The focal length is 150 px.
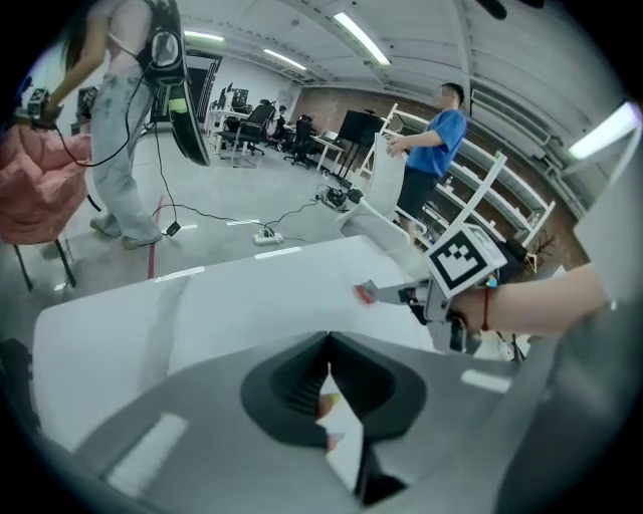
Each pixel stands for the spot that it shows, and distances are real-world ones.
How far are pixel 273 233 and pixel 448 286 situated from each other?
40.40 inches

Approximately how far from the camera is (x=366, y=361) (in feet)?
0.235

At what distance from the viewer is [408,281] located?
1.703 feet

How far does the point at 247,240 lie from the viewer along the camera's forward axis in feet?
3.063

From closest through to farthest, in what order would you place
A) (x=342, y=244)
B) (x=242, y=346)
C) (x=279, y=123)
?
(x=242, y=346) < (x=342, y=244) < (x=279, y=123)

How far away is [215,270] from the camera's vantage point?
0.830ft

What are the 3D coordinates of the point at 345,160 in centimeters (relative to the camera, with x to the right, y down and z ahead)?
(45.7, -239.8, 336.3)

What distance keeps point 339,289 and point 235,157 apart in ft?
9.739

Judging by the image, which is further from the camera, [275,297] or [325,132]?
[325,132]

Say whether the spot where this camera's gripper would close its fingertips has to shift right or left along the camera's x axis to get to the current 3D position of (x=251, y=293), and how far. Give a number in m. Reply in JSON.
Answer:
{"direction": "left", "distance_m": 0.145}

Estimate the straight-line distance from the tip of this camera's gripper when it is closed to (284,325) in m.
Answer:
0.168

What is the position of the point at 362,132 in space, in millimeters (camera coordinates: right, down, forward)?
(783, -2759, 2738)

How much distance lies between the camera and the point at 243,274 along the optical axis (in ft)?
0.908

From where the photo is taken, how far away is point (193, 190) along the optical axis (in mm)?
1064

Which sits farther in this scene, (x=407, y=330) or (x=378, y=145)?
(x=378, y=145)

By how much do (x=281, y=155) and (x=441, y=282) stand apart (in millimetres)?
4570

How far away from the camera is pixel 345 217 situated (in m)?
0.757

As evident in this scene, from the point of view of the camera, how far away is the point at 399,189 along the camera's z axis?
88.7 cm

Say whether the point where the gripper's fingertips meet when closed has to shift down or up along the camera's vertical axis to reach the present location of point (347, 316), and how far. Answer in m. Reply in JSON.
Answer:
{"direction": "down", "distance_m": 0.075}

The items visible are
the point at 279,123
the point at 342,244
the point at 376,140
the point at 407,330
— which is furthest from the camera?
the point at 279,123

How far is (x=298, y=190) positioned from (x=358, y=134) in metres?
2.294

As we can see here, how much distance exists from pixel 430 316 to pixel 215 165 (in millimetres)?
2571

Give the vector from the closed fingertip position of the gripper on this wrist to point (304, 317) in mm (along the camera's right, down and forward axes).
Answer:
(-48, 60, 159)

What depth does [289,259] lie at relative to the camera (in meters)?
0.359

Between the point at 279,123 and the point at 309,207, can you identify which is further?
the point at 279,123

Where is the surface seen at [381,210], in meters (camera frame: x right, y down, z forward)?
(0.319, -0.273, 0.838)

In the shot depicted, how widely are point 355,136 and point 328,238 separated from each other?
120.12 inches
